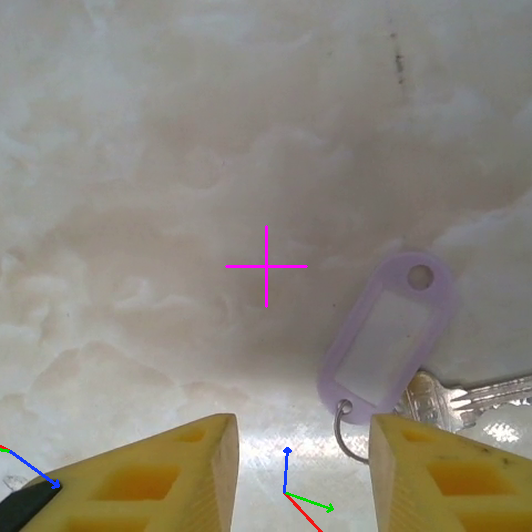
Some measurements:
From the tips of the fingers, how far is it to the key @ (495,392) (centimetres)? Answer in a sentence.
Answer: The key @ (495,392) is 5.5 cm away.
